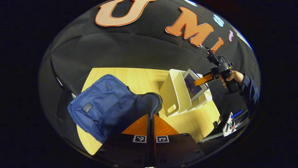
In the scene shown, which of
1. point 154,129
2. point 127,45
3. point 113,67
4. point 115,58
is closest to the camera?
point 154,129

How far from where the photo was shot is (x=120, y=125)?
25.5 cm

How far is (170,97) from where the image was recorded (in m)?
0.374

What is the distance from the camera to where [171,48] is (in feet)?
1.523

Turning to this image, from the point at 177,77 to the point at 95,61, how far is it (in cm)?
62.4

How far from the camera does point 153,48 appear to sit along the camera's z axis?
454 mm

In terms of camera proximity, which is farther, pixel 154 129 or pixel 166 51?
pixel 166 51

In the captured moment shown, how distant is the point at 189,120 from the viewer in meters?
0.397

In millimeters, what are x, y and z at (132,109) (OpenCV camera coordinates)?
(-71, 118, 307)

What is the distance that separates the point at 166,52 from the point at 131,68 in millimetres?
319

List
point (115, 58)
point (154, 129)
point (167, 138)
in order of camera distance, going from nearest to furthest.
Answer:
point (167, 138) < point (154, 129) < point (115, 58)

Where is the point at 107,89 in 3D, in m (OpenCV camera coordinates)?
(-0.191, 0.023, 0.311)

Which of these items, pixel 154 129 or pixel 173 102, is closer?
pixel 154 129

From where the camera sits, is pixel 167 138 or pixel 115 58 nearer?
pixel 167 138

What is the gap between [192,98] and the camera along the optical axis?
0.348 metres

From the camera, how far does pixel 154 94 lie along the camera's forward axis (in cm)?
18.6

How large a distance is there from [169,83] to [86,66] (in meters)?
0.661

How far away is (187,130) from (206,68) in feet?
2.811

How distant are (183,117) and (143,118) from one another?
15.83 inches

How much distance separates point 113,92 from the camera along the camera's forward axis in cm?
31.9

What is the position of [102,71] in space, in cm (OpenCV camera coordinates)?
(-37.1, -12.6, 51.2)

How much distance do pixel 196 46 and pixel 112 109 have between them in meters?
0.751

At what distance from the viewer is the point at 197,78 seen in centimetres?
32.4
